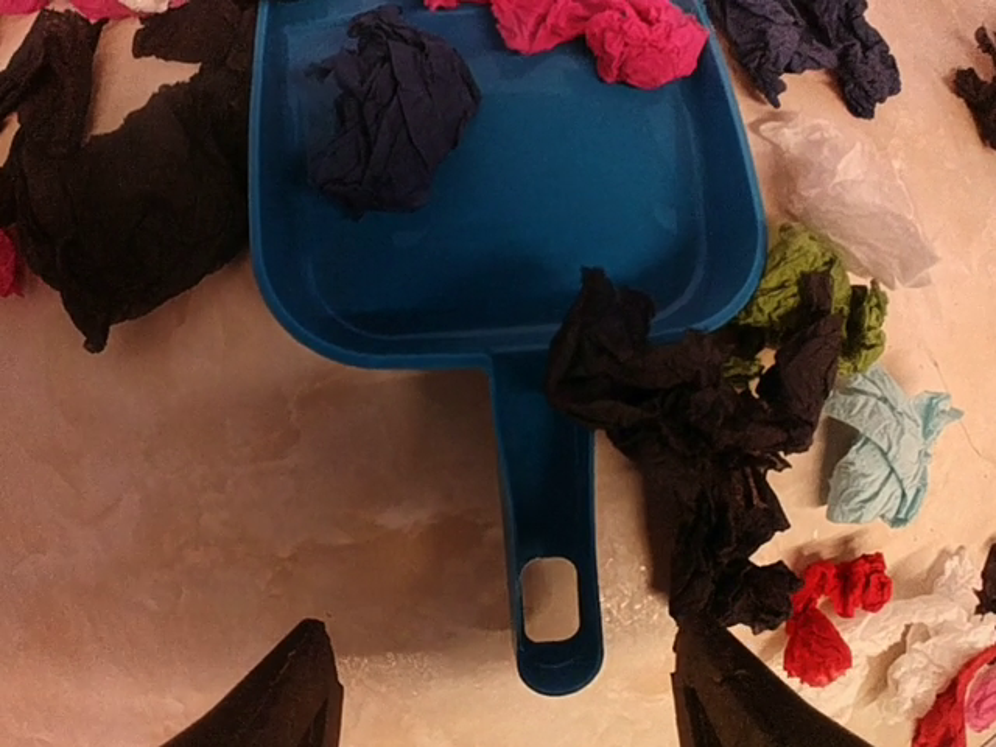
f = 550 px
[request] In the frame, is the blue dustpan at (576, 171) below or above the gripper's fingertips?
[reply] In the frame, the blue dustpan at (576, 171) is above the gripper's fingertips.
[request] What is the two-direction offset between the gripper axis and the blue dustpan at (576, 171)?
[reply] Move the gripper 18 mm to the right and 75 mm up.
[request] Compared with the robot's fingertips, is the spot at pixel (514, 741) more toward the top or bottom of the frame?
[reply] The spot at pixel (514, 741) is closer to the bottom edge than the robot's fingertips.
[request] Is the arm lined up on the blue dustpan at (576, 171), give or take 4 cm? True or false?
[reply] false
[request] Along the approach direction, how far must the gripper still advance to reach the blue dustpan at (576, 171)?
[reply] That'd be 77 mm.
